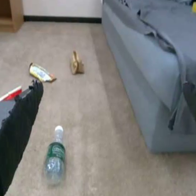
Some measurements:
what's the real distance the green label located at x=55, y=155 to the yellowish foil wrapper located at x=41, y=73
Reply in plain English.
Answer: The distance is about 0.539 meters.
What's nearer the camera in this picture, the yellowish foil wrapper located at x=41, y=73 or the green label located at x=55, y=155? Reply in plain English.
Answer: The green label, by the look of it.
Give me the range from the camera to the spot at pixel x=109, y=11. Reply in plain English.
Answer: Looks like 1.216 meters.
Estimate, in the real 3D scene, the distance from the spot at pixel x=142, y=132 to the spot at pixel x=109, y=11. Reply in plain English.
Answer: The distance is about 0.778 meters.
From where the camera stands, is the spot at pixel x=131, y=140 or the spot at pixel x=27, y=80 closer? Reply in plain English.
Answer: Looks like the spot at pixel x=131, y=140.
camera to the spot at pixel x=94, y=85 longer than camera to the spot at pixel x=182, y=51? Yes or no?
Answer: yes
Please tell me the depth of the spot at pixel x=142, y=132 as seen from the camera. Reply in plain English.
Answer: About 0.701 meters.
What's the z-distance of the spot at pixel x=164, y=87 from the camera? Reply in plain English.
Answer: That's 0.508 meters.
